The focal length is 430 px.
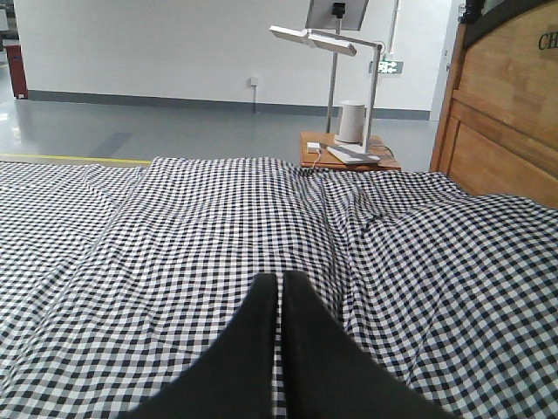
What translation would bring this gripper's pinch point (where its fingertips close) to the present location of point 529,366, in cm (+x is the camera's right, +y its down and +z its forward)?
(31.3, 18.5, 43.2)

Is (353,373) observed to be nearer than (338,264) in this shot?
Yes

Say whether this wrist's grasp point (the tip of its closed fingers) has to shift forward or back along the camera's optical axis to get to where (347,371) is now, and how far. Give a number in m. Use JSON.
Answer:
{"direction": "back", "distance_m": 0.048}

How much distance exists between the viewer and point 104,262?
33.22 inches

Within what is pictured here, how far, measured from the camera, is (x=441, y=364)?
64.3cm

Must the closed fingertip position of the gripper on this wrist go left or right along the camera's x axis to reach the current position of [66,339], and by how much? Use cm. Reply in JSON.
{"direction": "left", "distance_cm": 31.6}

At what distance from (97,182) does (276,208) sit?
2.177 feet

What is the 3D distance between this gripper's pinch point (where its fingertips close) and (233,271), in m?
0.70

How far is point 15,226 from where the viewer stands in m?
1.09

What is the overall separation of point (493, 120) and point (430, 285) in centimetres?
61.3

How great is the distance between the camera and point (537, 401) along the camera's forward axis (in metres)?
0.52

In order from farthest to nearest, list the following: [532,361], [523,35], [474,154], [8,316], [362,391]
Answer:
[474,154] → [523,35] → [8,316] → [532,361] → [362,391]

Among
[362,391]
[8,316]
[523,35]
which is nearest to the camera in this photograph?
[362,391]

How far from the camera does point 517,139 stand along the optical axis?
1049 mm

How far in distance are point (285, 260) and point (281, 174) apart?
497 millimetres

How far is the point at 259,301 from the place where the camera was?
101mm

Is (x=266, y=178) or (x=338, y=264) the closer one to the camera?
(x=338, y=264)

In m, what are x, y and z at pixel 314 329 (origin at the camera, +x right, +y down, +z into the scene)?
(0.006, 0.027, 0.087)

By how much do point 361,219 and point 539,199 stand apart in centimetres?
38.1

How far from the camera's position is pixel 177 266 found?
824 mm

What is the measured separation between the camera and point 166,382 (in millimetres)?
564

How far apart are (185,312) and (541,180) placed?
2.562ft

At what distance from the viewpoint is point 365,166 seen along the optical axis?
1625mm

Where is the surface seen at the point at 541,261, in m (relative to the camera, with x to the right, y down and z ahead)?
(0.401, 0.101, 0.675)

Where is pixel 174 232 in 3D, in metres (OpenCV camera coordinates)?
(-0.241, 0.082, 0.970)

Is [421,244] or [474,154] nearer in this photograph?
[421,244]

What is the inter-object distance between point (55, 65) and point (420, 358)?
455.6cm
